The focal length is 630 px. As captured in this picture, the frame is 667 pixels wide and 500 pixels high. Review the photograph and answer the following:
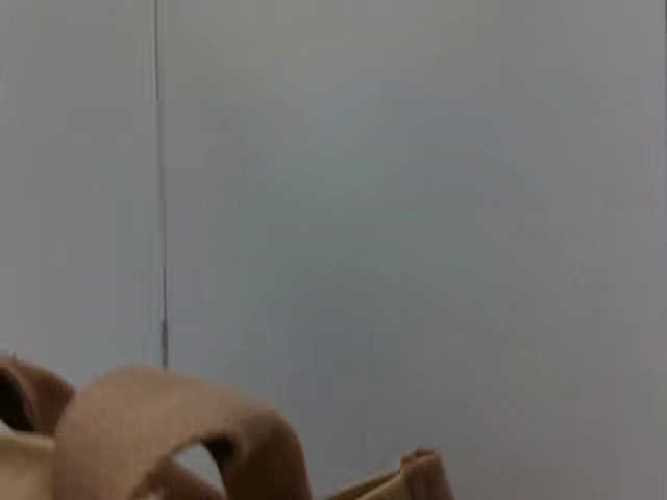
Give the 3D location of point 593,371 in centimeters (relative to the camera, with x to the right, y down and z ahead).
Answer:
(14.5, 6.9, 36.4)

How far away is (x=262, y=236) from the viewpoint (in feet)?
1.598

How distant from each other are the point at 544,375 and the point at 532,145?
138mm

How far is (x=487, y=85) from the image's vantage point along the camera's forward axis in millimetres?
394

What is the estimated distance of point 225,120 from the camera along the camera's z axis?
0.505 meters

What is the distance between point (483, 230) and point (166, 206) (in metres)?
0.281

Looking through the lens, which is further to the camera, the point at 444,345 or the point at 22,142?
the point at 22,142

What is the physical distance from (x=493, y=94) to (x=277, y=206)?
178 mm

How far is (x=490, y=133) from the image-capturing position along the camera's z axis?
1.293 ft

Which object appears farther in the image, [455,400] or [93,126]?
[93,126]

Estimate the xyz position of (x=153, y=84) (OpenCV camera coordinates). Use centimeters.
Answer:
(-16.1, -14.4, 54.8)

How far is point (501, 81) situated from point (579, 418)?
205 millimetres

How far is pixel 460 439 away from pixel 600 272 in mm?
135

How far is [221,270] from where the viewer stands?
20.04 inches

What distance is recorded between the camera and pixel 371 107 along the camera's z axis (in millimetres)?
436

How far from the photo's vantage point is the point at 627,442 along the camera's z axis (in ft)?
1.161

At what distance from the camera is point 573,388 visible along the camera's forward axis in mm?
369

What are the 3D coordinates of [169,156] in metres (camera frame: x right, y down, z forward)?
(-0.146, -0.081, 0.539)

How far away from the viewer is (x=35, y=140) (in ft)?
2.044

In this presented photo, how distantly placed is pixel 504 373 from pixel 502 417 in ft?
0.087

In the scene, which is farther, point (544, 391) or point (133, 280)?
point (133, 280)
